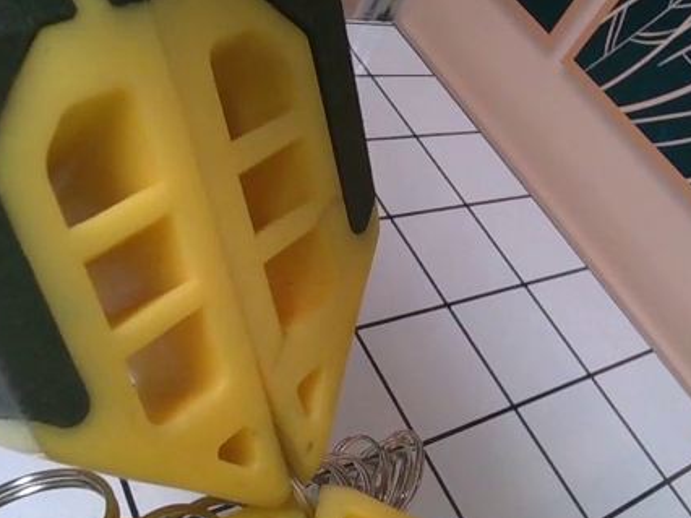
**Depth-wise, which is further back, the point at x=7, y=281 or the point at x=581, y=172?**
The point at x=581, y=172 is more distant.

**Report the depth value at the point at x=586, y=56.**
Estimated at 68.9 cm.

**If I'm looking through this camera, how far away is the point at x=286, y=41?**
That's 7.2 cm.

**Distance, the point at x=286, y=41 to the point at x=273, y=129?**
Roughly 1.0 cm in a straight line.

**What's the distance between the point at x=581, y=172 and the point at x=292, y=414?**
Roughly 69.0 cm.

